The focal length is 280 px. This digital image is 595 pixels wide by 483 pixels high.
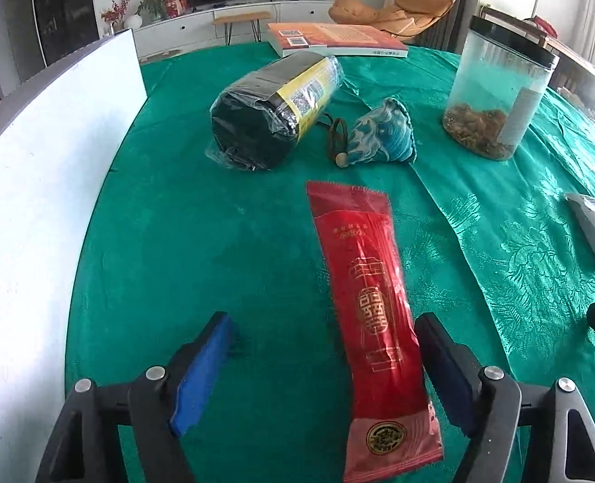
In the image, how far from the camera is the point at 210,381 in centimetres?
8.8

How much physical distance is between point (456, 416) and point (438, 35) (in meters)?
2.770

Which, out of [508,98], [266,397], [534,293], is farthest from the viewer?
[508,98]

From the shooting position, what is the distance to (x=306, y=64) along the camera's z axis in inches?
6.79

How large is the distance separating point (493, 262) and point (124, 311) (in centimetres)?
20.9

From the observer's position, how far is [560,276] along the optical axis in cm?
12.6

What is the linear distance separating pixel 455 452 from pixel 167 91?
16.17 inches

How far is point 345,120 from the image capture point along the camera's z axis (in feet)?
0.714

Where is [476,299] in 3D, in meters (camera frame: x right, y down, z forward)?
(0.094, 0.031, 0.124)

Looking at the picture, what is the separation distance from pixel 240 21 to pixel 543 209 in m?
2.633

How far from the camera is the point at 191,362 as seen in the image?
7.9cm

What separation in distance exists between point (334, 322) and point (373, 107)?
0.206 m

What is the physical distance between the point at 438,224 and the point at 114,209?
216mm

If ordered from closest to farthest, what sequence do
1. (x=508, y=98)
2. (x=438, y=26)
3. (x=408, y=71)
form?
(x=508, y=98) < (x=408, y=71) < (x=438, y=26)

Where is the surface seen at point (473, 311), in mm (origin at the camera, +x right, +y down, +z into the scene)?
(90, 36, 120)

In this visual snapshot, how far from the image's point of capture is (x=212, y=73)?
0.305 metres

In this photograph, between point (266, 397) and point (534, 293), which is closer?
point (266, 397)

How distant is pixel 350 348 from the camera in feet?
0.312

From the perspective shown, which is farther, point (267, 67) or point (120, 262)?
point (267, 67)

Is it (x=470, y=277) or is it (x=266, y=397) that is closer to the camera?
(x=266, y=397)

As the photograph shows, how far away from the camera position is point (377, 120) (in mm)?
162

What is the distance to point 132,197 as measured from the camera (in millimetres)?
172

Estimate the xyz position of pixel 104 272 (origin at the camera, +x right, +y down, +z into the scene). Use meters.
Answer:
(-0.115, 0.018, 0.137)
